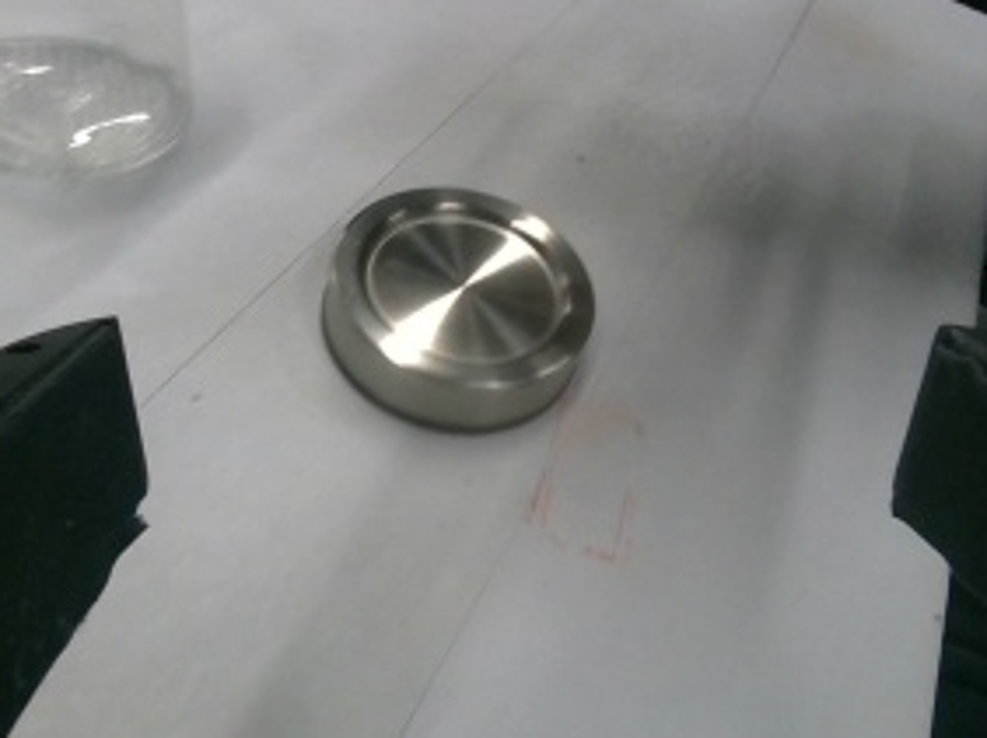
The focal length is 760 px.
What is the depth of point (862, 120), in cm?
34.0
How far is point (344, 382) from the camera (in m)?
0.198
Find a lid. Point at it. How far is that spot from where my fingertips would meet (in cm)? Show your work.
Where the fingertips would meet: pixel (506, 383), depth ≈ 10.8 cm
Lid: pixel (456, 306), depth ≈ 19.8 cm
Forward = object depth - fingertip depth = 19.8 - 10.8 = 9.0 cm
Right of the fingertips ≈ -0.9 cm
Down from the fingertips ≈ -2.4 cm
Straight-line distance = √(forward² + right² + down²) = √(9.0² + (-0.9)² + (-2.4)²) = 9.4 cm
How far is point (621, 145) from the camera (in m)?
0.285
